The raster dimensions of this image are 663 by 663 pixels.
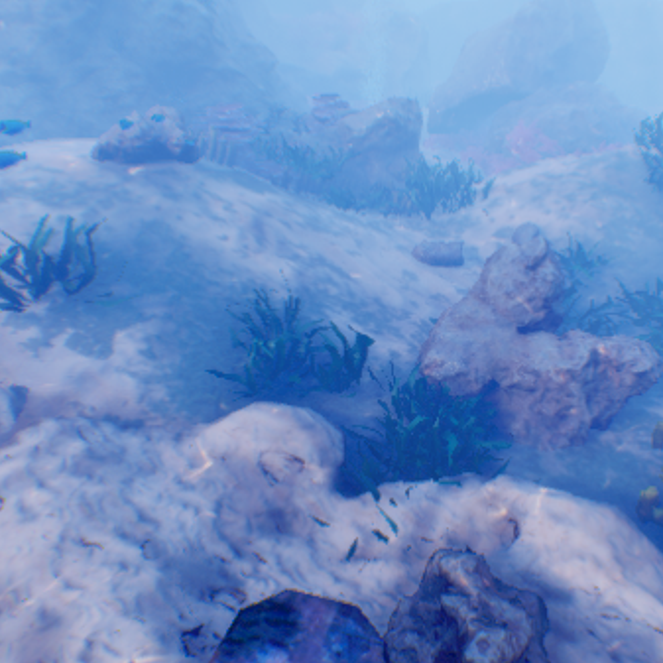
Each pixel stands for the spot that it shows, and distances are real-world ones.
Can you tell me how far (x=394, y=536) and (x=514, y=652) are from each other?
240cm

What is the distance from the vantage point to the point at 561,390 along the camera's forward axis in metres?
8.33

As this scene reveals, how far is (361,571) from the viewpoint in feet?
20.2

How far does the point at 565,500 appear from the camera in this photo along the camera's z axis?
598 centimetres

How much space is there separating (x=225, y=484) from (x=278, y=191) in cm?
822

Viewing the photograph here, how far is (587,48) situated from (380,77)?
10.7 meters

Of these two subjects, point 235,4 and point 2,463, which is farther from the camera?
point 235,4

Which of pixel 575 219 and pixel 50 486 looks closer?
pixel 50 486

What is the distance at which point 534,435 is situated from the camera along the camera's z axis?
8.42 metres

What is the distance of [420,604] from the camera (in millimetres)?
4793

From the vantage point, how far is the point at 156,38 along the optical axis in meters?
18.3

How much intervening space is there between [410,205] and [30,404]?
10.4 meters

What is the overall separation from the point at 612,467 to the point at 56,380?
285 inches

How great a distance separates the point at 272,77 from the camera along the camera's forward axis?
2361cm

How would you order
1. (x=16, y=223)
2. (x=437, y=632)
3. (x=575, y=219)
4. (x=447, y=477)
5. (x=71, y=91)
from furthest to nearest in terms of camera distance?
1. (x=71, y=91)
2. (x=575, y=219)
3. (x=16, y=223)
4. (x=447, y=477)
5. (x=437, y=632)

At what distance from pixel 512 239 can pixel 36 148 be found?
34.0 ft

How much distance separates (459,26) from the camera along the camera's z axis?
42558 mm

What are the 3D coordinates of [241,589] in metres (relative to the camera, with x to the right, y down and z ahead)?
(-0.79, 2.40, 5.94)

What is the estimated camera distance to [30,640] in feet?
17.0

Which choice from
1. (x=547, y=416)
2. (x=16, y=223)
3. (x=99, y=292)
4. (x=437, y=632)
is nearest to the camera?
(x=437, y=632)

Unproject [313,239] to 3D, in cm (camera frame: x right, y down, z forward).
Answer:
(-23, -172, 1221)

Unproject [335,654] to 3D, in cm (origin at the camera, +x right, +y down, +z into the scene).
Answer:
(5, 188, 363)

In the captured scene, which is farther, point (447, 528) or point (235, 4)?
point (235, 4)
